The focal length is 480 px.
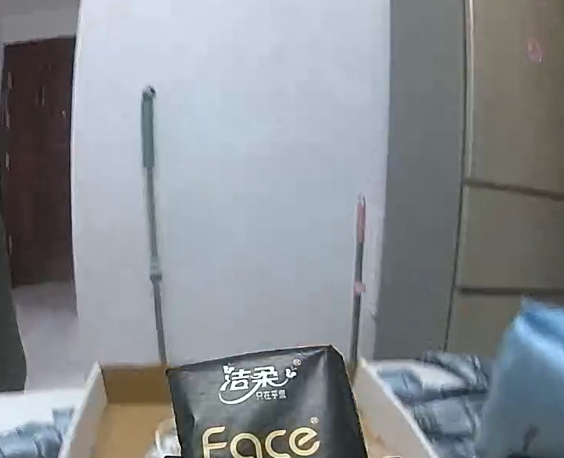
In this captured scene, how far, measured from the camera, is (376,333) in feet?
5.114

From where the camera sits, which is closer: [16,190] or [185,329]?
[185,329]

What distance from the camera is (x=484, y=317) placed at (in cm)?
108.0

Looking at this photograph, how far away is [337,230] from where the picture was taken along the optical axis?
150.7 centimetres

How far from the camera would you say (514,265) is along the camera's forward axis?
107.7 cm

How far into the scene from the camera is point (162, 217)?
1394 millimetres

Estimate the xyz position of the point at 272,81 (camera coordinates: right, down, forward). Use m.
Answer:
(-0.029, -0.452, 1.415)

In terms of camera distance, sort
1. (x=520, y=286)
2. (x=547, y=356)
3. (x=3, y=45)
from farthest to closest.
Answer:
(x=3, y=45) > (x=520, y=286) > (x=547, y=356)

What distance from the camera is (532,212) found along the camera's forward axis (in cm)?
106.9

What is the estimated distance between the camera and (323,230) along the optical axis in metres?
1.499

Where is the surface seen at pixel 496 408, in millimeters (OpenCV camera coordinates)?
(68, 53, 131)

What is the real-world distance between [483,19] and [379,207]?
0.712m

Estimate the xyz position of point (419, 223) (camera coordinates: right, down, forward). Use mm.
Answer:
(373, -25, 1276)

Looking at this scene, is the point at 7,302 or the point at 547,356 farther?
the point at 7,302

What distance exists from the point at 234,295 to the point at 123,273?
1.139ft

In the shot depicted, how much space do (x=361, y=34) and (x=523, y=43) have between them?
565 millimetres

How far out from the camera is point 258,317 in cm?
148.7

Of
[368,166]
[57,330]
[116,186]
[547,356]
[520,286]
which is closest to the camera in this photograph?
[547,356]

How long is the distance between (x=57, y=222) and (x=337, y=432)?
410.3 cm

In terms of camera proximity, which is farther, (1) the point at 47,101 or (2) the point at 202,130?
(1) the point at 47,101

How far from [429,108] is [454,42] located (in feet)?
0.675

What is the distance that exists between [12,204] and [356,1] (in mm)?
3393

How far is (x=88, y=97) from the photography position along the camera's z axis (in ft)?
4.294
